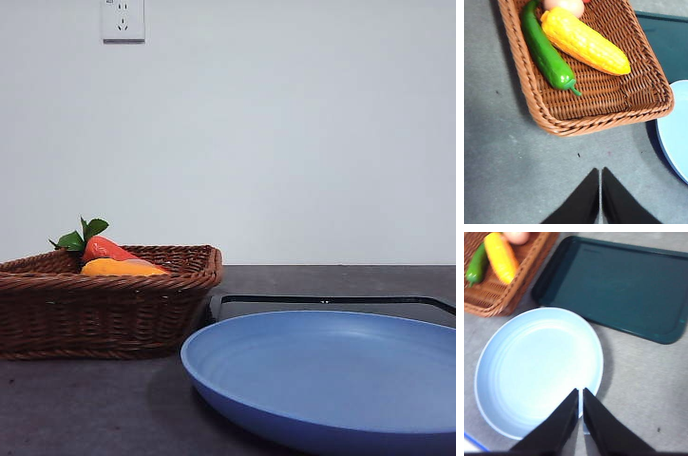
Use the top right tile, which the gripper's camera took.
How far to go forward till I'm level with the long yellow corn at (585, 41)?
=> ~23.6 centimeters
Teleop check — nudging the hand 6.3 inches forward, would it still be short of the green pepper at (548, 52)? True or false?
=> true
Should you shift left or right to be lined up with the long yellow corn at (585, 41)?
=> left
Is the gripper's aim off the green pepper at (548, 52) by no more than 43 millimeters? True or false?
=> false
